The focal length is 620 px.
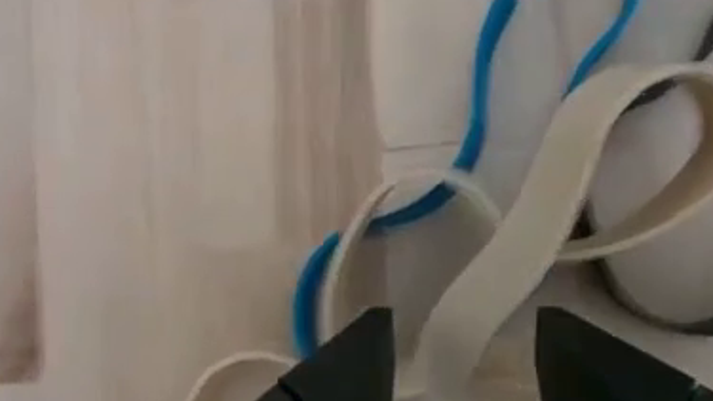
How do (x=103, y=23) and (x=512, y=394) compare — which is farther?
(x=103, y=23)

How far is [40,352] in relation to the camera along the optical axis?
16.1 cm

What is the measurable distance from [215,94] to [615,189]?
0.325 ft

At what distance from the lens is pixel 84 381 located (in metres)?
0.158

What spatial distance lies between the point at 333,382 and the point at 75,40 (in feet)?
0.438

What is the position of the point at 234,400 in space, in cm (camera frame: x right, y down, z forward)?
(-2.9, 4.8, 14.9)

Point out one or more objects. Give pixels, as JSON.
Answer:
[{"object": "tan band", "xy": [590, 194]}, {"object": "blue band", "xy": [493, 29]}]

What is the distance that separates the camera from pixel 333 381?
7.5 cm

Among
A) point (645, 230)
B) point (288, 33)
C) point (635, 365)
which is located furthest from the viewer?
point (288, 33)

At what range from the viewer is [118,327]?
0.157 metres

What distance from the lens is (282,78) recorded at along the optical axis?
0.508ft

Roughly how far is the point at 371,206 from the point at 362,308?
0.080 ft

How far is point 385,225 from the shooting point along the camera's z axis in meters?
0.146

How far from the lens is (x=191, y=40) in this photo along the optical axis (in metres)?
0.161

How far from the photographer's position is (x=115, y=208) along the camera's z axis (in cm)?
16.1

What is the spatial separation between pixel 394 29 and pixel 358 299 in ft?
0.215

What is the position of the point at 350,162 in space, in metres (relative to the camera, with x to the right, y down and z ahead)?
(-0.001, -0.009, 0.149)

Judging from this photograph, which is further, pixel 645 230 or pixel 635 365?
pixel 645 230
